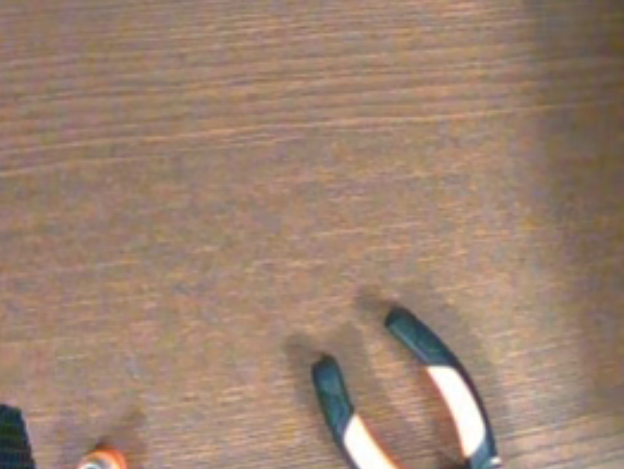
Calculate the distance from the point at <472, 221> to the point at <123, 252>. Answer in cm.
15.0 centimeters.

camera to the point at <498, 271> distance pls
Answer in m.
0.332 meters.

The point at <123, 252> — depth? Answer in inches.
13.5 inches.

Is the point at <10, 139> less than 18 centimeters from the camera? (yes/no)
No.

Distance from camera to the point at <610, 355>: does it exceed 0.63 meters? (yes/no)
No.

